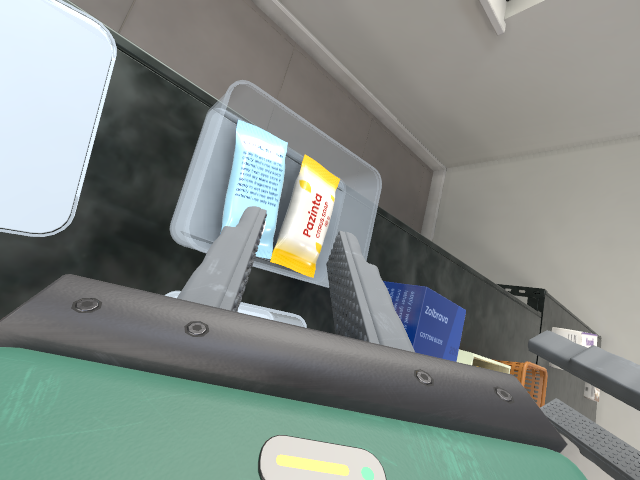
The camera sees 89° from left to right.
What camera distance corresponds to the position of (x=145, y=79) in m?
0.255

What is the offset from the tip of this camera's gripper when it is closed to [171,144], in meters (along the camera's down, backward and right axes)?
(-0.078, -0.082, -0.110)

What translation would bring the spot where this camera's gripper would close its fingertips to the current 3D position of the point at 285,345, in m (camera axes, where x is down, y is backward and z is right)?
(0.023, 0.117, 0.005)

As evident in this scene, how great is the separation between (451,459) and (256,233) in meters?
0.110

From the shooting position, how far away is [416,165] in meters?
2.351

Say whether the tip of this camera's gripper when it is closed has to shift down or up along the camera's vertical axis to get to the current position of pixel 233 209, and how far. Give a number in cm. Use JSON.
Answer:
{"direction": "up", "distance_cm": 2.6}

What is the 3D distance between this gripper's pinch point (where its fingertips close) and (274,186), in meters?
0.131

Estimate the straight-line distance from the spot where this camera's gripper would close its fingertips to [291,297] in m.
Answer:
0.175

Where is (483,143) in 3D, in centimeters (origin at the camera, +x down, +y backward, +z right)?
(-60.9, -204.2, 103.3)

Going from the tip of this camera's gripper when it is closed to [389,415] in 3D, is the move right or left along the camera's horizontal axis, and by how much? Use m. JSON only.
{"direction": "right", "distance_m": 0.026}

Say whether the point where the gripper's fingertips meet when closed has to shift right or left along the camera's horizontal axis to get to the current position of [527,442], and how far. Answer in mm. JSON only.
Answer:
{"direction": "right", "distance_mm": 55}

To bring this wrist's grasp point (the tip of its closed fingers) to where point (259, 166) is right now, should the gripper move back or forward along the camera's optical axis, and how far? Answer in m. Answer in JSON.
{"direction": "forward", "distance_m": 0.106}

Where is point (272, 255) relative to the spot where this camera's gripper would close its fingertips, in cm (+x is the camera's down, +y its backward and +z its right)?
(1.6, -13.0, -3.4)

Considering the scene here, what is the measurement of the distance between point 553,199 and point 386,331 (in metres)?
2.185

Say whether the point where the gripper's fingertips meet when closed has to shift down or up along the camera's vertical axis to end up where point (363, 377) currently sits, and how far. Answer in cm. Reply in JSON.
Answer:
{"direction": "down", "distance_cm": 2.9}

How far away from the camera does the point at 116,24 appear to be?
1137 mm

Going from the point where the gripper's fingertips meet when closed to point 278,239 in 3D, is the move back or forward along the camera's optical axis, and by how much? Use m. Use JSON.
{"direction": "forward", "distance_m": 0.133}

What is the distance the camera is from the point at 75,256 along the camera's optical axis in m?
0.227

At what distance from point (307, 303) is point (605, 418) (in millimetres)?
1765

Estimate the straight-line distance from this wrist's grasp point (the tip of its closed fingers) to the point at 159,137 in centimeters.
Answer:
16.2
